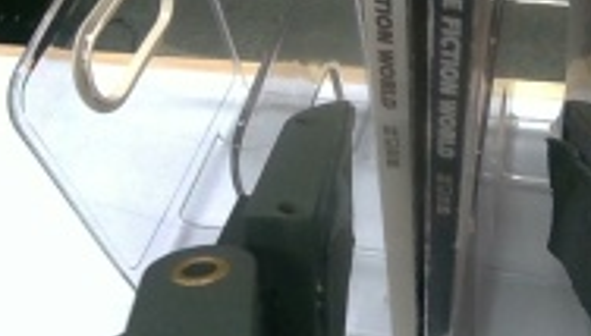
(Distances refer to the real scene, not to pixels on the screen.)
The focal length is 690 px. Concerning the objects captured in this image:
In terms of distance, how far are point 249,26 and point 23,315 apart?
0.645 ft

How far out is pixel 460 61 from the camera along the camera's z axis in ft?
0.31

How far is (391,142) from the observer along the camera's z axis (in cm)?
12.4

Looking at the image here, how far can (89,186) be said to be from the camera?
0.956 ft

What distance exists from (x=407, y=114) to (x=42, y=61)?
0.18 metres

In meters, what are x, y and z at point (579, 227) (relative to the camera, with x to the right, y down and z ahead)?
(0.038, 0.008, 0.088)

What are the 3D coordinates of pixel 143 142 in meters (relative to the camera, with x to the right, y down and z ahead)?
(-0.067, -0.012, 0.322)

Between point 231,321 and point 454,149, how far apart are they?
0.06 metres

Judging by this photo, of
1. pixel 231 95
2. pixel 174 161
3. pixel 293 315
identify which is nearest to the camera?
pixel 293 315

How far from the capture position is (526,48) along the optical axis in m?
0.36

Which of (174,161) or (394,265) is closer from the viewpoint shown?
(394,265)

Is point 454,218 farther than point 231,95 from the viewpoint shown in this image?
No

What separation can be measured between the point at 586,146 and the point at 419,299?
8.3 centimetres

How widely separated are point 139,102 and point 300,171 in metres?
0.24

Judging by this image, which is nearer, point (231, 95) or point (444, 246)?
point (444, 246)

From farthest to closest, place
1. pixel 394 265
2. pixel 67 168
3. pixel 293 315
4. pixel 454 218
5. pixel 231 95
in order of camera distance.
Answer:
pixel 231 95 > pixel 67 168 > pixel 394 265 > pixel 454 218 > pixel 293 315

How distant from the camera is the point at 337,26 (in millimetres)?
345

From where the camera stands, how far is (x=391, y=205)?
139 mm

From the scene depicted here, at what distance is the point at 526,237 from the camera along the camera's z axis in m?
0.32

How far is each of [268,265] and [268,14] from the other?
0.35 m

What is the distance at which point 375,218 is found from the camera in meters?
0.35

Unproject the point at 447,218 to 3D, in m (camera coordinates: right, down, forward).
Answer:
(0.028, 0.009, 0.124)

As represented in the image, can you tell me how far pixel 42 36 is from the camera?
0.25 m
